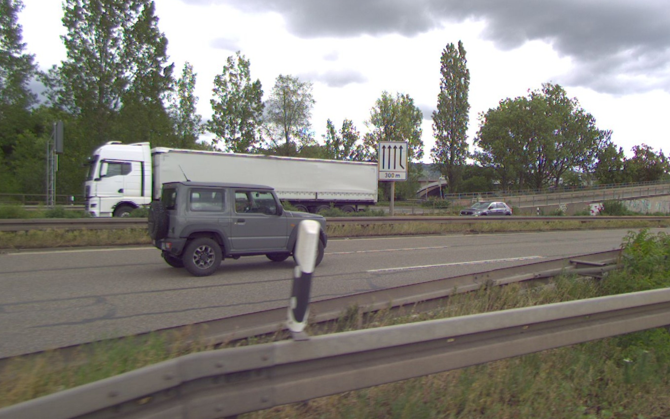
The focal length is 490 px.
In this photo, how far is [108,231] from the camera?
319 inches

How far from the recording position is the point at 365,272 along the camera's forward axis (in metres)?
9.48

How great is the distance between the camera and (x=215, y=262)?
10.6 m

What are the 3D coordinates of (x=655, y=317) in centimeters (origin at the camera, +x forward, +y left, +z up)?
(395, -267, -87)

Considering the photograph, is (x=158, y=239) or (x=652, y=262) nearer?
(x=652, y=262)

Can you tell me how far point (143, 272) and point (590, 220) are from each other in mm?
27172

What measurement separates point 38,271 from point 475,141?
65.5m

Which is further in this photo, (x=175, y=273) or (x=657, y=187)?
(x=657, y=187)

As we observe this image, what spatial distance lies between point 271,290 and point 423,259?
509cm

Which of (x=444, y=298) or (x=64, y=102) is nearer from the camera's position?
(x=444, y=298)

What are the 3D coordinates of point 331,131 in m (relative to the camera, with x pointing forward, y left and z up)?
(60.46, 0.44, 9.42)

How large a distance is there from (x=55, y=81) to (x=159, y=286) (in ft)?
117

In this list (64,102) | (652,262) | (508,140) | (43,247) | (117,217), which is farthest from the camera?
(508,140)

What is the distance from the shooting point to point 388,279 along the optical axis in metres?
8.82

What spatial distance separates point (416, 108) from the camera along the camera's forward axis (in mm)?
64774

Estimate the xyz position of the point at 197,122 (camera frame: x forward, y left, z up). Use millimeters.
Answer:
(45478, 12718, 7769)

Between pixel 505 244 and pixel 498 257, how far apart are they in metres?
3.94

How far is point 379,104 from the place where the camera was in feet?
184

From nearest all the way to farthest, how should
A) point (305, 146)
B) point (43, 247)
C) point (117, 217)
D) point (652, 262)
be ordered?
point (652, 262) → point (117, 217) → point (43, 247) → point (305, 146)

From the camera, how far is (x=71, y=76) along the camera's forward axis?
116ft

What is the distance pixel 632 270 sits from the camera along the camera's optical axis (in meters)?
6.74

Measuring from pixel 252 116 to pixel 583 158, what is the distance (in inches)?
1819

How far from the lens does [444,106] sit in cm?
6444
